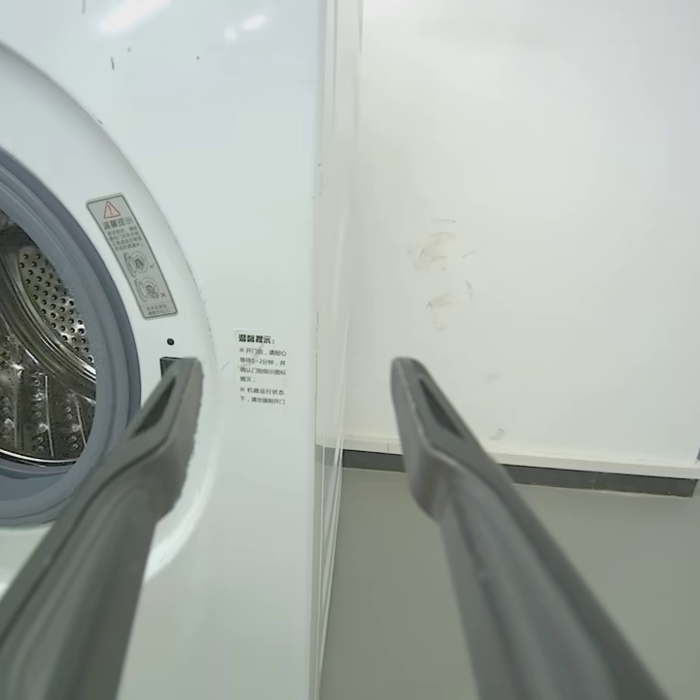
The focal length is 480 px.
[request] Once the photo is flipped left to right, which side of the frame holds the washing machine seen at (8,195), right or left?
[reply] right
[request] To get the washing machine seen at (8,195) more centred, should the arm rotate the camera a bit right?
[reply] no
